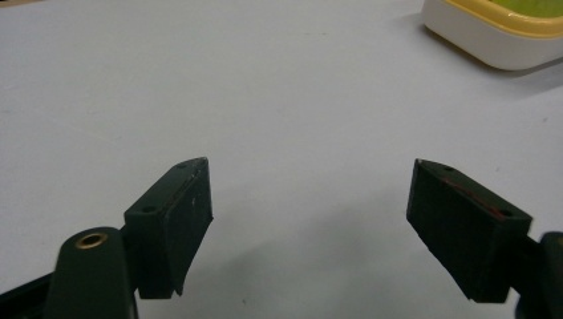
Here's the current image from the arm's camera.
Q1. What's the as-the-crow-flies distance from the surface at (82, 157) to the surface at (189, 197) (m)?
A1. 0.138 m

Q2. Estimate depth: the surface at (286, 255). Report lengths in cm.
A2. 14.6 cm

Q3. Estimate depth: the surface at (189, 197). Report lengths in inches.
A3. 3.2 in

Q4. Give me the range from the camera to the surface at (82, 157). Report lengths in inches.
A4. 7.0 in

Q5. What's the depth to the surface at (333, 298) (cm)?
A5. 13.3 cm

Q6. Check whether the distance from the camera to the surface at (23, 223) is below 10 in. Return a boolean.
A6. True

